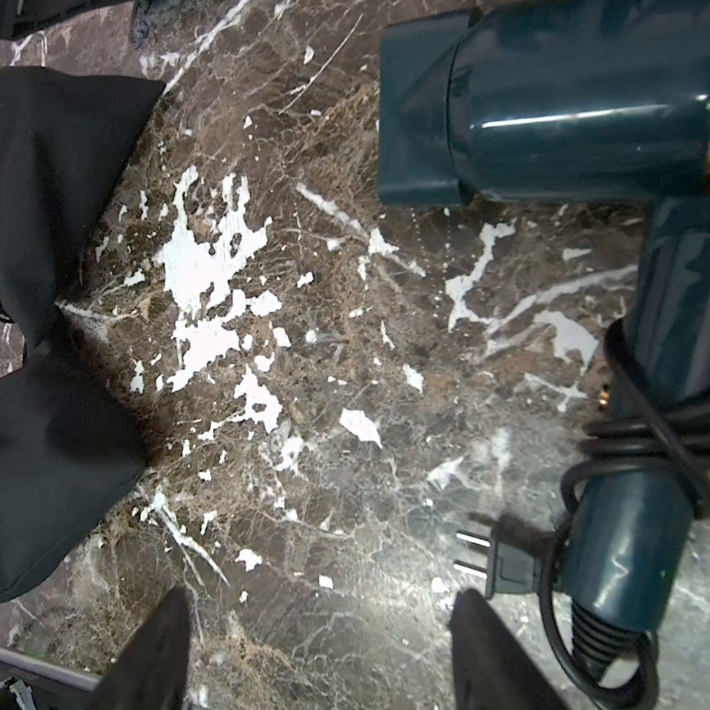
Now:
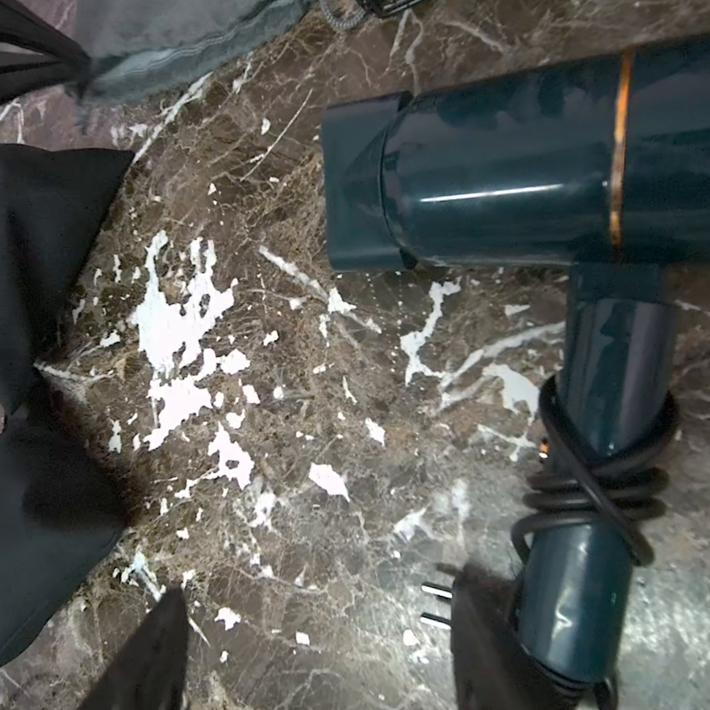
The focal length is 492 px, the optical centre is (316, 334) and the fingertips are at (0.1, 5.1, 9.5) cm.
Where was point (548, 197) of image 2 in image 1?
[641, 119]
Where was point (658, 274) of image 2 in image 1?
out of view
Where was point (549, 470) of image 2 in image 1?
[609, 416]
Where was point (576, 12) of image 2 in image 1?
out of view
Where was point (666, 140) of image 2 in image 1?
out of view
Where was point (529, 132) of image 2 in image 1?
[626, 45]
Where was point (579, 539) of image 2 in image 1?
[640, 486]
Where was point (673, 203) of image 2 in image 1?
out of view
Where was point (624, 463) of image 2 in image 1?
[697, 409]
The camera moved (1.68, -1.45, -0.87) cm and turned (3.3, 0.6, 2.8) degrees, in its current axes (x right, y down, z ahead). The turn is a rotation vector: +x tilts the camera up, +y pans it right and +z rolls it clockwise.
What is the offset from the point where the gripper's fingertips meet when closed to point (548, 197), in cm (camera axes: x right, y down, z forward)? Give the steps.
In image 1: (641, 119)
Lens distortion: small
Corrected for the turn = (641, 119) rotated by (-3.3, -0.6, -2.8) degrees = (616, 138)
Parallax in x = 616 - 548 = 68 px
Pixels from centre = 616 - 316 = 300 px
Depth = (focal length * move right - pixels from centre * move ahead) / parallax = (492 * 1.68 - 300 * (-0.87)) / 68 = (826.56 - (-261)) / 68 = 1087.56 / 68 = 16.0 cm
Right of the camera ≈ 7.5 cm
Down from the camera ≈ -4.2 cm
From the fingertips = (right, down, depth) - fingertips = (7.5, -4.2, 16.0) - (0.1, 5.1, 9.5) = (7.4, -9.3, 6.5) cm
If I closed now, would that point be between the fingertips? no
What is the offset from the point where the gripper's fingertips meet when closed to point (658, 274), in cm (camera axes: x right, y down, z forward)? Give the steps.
In image 1: out of view, so can't triangulate
Estimated depth ≈ 16.0 cm
Right of the camera ≈ 11.1 cm
Down from the camera ≈ -1.8 cm
From the fingertips = (right, down, depth) - fingertips = (11.1, -1.8, 16.0) - (0.1, 5.1, 9.5) = (11.0, -6.9, 6.5) cm
If I closed now, would that point be between the fingertips? no
